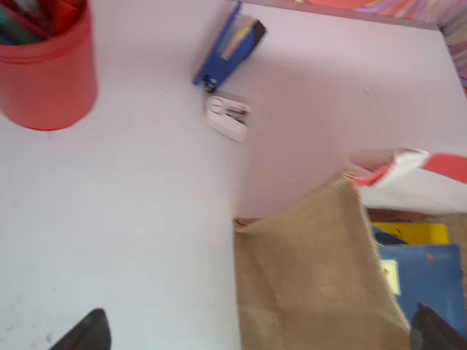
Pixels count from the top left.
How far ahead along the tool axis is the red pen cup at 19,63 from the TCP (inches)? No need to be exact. 7 inches ahead.
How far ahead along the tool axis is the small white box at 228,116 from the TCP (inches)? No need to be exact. 14 inches ahead.
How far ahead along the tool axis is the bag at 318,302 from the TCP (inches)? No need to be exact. 5 inches ahead.
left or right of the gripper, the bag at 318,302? I'm going with right.
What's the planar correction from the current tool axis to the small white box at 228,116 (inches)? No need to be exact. Shift 2 inches left and 3 inches down.
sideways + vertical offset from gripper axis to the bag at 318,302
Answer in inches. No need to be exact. Move the gripper 2 inches right and 5 inches down.
